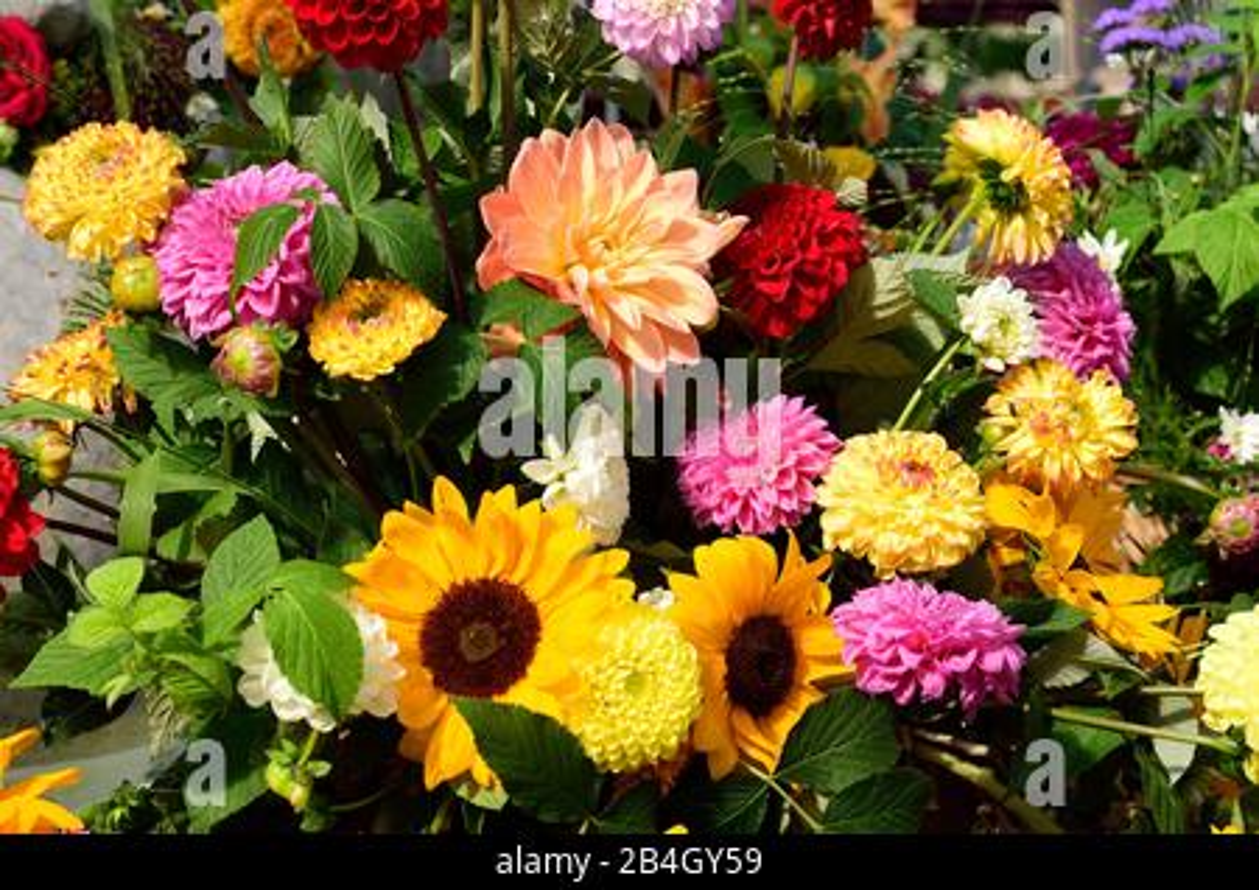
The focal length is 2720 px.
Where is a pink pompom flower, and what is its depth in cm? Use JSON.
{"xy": [930, 645], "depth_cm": 126.4}
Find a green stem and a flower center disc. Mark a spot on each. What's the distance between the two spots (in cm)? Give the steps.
Green stem: pixel (1140, 729), depth ≈ 132.6 cm
Flower center disc: pixel (479, 636), depth ≈ 129.5 cm
Gap across the image ≈ 32.4 cm
Depth gap = 132.6 - 129.5 = 3.1 cm
Distance = sqrt(gap across the image^2 + depth gap^2) = sqrt(32.4^2 + 3.1^2) = 32.5 cm
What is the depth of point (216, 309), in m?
1.329
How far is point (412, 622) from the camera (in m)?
1.291
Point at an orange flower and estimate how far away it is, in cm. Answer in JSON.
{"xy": [608, 242], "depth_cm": 135.0}
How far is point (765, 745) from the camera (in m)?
1.310
